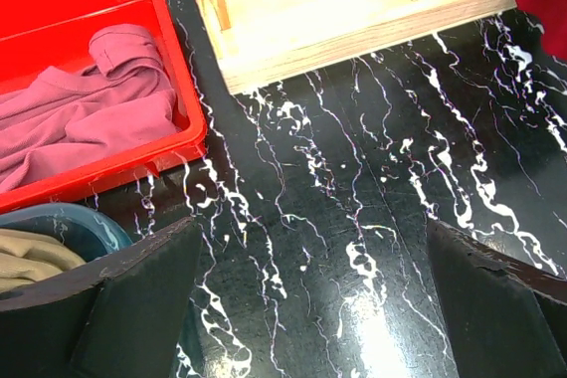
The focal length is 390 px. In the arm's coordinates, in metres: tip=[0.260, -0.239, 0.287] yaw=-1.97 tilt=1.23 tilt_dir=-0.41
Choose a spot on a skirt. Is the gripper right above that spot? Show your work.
Skirt: at (30, 259)
Going straight down, the gripper lands at: (310, 292)
Offset right in the picture ≈ -0.241 m
Offset up in the picture ≈ 0.016 m
Picture right, in the arm's axes = (cos(yaw), sin(yaw)) = (cos(-1.97), sin(-1.97)) = (-0.389, -0.921)
Picture up, in the arm's axes = (-sin(yaw), cos(yaw)) = (0.921, -0.389)
Move = offset right × picture right + offset up × picture up = -0.241 × (-0.389, -0.921) + 0.016 × (0.921, -0.389) = (0.108, 0.216) m
New position = tip + move = (0.260, -0.239) + (0.108, 0.216) = (0.368, -0.023) m
Length of the move = √(0.108² + 0.216²) = 0.241 m
Lined up (within 0.02 m)? 0.241 ≥ 0.02, so no
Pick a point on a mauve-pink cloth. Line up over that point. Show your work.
Mauve-pink cloth: at (81, 107)
Going straight down, the gripper lands at: (310, 292)
Offset right in the picture ≈ -0.267 m
Offset up in the picture ≈ 0.197 m
Picture right, in the arm's axes = (cos(yaw), sin(yaw)) = (cos(-1.97), sin(-1.97)) = (-0.389, -0.921)
Picture up, in the arm's axes = (-sin(yaw), cos(yaw)) = (0.921, -0.389)
Move = offset right × picture right + offset up × picture up = -0.267 × (-0.389, -0.921) + 0.197 × (0.921, -0.389) = (0.285, 0.169) m
New position = tip + move = (0.260, -0.239) + (0.285, 0.169) = (0.545, -0.070) m
Length of the move = √(0.285² + 0.169²) = 0.331 m
Lined up before the move (within 0.02 m)? 0.331 ≥ 0.02, so no
